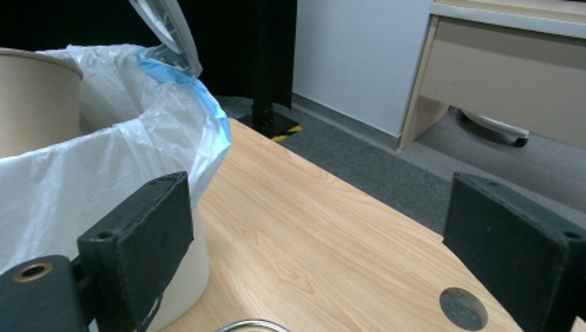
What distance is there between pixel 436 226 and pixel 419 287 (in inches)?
37.40

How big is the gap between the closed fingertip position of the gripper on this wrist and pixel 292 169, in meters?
0.419

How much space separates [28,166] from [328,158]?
1446mm

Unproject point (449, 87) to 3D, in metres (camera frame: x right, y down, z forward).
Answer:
(0.696, -0.344, 1.318)

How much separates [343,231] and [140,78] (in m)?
0.312

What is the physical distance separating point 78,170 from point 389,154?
1.557 metres

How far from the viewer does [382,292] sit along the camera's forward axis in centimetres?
35.1

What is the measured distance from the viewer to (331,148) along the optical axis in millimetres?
1628

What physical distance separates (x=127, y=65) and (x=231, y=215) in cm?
24.2

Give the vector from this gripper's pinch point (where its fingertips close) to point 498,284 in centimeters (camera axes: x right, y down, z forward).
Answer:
(4.2, 2.3, -3.8)

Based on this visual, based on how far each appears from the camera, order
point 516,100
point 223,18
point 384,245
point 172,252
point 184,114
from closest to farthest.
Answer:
point 172,252 < point 184,114 < point 384,245 < point 516,100 < point 223,18

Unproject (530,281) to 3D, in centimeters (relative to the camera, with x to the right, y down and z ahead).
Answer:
(5.2, 2.5, 6.5)

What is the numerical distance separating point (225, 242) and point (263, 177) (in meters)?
0.142

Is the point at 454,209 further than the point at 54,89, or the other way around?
the point at 54,89

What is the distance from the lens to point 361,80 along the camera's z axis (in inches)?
62.52

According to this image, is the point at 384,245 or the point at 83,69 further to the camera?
the point at 384,245

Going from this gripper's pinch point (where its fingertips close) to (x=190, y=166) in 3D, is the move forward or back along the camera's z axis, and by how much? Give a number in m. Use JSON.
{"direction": "forward", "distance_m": 0.087}

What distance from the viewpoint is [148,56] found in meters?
0.246

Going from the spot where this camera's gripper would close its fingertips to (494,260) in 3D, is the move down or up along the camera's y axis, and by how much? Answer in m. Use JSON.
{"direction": "down", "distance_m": 0.017}

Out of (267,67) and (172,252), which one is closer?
(172,252)

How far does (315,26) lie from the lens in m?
1.617

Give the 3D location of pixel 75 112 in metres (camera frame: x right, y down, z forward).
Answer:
(-0.158, -0.039, 0.217)

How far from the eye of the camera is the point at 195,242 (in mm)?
314

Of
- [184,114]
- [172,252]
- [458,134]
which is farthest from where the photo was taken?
[458,134]

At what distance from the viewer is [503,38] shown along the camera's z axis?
3.598ft

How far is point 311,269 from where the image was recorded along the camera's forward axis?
1.228 ft

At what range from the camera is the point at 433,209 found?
1.272m
